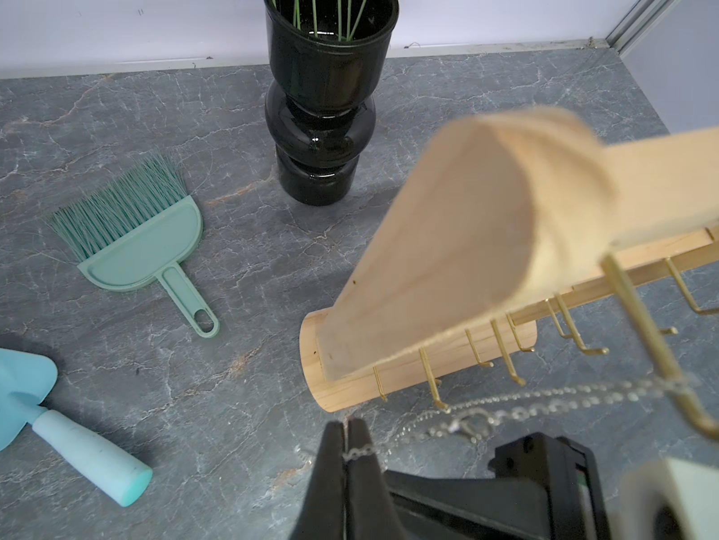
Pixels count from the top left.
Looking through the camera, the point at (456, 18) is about 48.3 cm away.
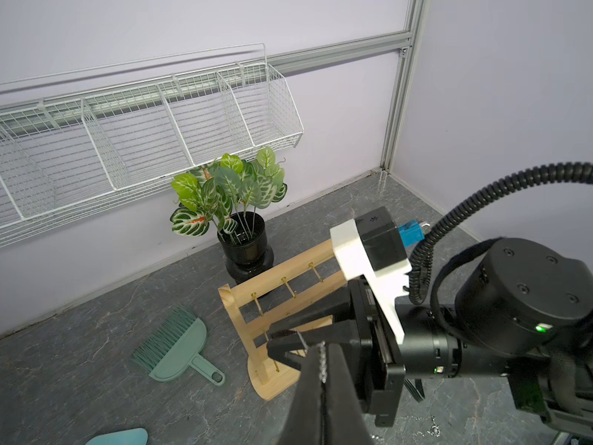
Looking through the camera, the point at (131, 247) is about 65.5 cm away.
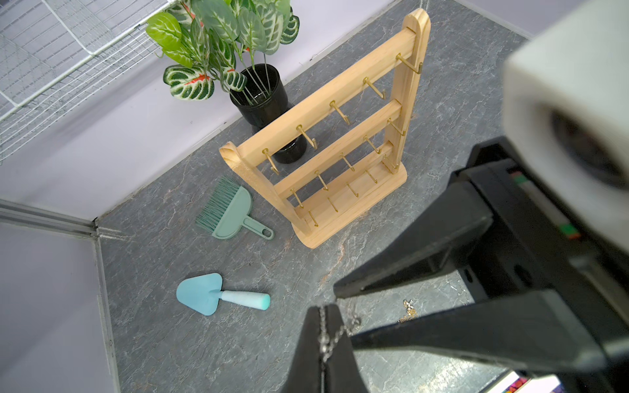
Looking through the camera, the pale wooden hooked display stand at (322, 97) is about 21.5 cm away.
